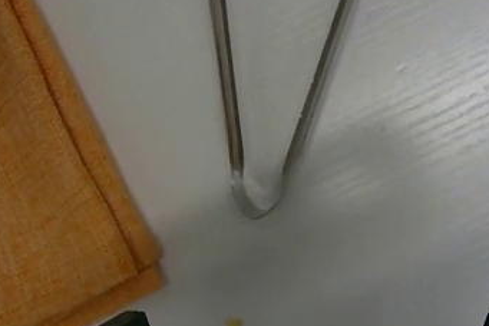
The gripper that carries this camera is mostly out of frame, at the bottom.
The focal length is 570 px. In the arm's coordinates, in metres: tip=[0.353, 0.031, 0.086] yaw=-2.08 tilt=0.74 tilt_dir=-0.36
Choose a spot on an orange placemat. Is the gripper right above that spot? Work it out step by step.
Orange placemat: at (13, 239)
Spot straight below the gripper: (347, 260)
Gap right in the image ≈ -0.150 m
Gap up in the image ≈ 0.009 m
Image right, in the arm's axes = (cos(yaw), sin(yaw)) = (cos(-2.08), sin(-2.08)) = (-0.487, -0.873)
Image up, in the arm's axes = (-sin(yaw), cos(yaw)) = (0.873, -0.487)
Move = gap right * image right + gap up * image up = -0.150 * (-0.487, -0.873) + 0.009 * (0.873, -0.487) = (0.081, 0.127) m
New position = tip + move = (0.353, 0.031) + (0.081, 0.127) = (0.434, 0.158) m
Distance to move = sqrt(0.081^2 + 0.127^2) = 0.151 m
Lined up (within 0.02 m)? 0.151 >= 0.02, so no
